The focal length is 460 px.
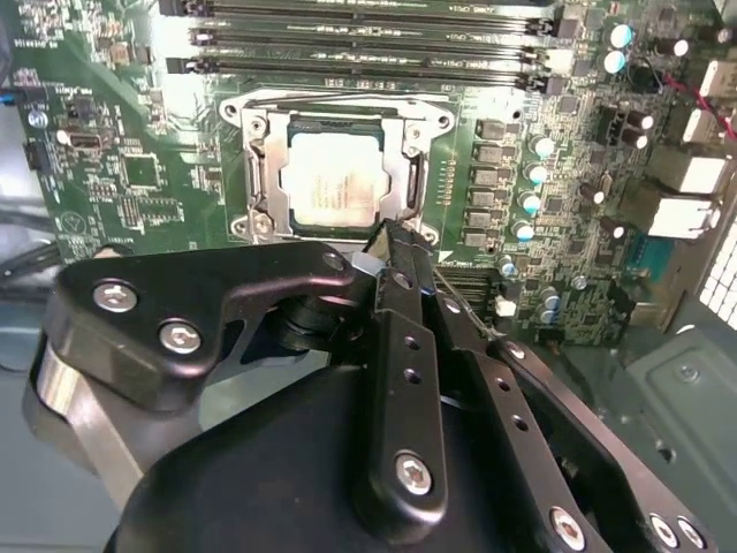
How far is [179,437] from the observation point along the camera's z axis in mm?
66

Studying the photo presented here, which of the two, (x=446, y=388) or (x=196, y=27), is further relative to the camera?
(x=196, y=27)

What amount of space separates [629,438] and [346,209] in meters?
0.16

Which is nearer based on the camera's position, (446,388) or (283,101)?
(446,388)

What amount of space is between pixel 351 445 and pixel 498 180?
0.17 meters

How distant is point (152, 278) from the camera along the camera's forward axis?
3.01 inches

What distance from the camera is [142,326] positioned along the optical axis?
0.219 feet

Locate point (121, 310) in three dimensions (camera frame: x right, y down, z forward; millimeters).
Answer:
(-36, 5, 67)

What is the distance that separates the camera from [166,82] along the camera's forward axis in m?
0.20

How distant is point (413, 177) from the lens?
0.21 m

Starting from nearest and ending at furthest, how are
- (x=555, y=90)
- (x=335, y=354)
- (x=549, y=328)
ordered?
1. (x=335, y=354)
2. (x=555, y=90)
3. (x=549, y=328)

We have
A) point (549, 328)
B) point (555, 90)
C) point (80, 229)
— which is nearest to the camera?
point (555, 90)

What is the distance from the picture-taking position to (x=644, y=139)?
193 millimetres

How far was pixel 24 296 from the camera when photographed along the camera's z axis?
26.6 cm

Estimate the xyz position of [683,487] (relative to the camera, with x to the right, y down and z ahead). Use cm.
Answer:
(11.8, 7.9, 16.7)

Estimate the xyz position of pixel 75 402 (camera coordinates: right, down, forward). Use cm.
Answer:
(-4.4, 1.9, 6.8)

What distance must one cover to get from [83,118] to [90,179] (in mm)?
31

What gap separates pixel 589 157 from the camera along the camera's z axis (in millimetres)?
208

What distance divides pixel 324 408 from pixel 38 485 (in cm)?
16.1

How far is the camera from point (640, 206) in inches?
7.95

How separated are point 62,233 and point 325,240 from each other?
13.5 centimetres

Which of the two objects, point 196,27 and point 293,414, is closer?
point 293,414

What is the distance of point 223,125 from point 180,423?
0.545 ft
